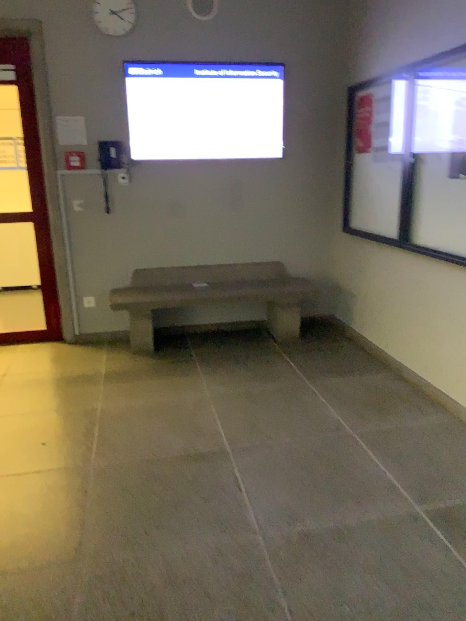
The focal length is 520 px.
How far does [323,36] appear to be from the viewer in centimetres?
422

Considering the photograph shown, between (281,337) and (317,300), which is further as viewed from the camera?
(317,300)

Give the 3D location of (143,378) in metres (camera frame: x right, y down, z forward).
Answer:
(-0.63, 0.53, 3.63)

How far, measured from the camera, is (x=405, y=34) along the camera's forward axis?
3299 millimetres

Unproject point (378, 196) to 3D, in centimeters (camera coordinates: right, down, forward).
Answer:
(107, -78, 374)

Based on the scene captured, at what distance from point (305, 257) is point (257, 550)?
3.06m

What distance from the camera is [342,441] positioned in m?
2.73

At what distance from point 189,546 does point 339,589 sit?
0.58 metres

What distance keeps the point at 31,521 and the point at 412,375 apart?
2.44 m

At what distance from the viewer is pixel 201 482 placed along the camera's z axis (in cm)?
241

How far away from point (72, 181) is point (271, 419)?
8.15 feet

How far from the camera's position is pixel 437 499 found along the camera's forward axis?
2232mm

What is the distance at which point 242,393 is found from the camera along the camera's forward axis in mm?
3363

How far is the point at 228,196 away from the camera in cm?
437

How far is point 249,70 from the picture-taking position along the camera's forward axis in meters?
4.10

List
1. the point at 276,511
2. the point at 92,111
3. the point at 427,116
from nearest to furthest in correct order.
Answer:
the point at 276,511 → the point at 427,116 → the point at 92,111

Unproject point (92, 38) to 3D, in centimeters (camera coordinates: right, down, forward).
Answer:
(-105, -199, 388)

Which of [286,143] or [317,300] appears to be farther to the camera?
[317,300]

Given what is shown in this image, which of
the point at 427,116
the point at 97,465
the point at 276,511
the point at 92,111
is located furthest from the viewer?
the point at 92,111

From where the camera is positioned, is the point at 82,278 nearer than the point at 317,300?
Yes

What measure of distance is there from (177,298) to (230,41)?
2071mm

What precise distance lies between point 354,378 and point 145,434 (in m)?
1.51

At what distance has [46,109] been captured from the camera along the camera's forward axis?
392 cm
